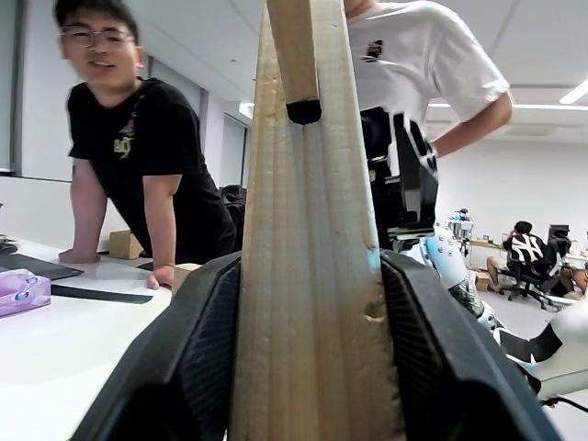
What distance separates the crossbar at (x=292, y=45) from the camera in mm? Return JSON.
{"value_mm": 81}
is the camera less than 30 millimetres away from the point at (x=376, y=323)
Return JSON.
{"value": false}
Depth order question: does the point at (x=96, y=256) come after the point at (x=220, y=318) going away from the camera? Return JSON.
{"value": true}
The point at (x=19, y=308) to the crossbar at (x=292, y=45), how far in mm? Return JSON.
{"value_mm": 806}
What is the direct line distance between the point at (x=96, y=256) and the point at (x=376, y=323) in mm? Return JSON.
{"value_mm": 1182}
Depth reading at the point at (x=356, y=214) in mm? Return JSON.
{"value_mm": 85}
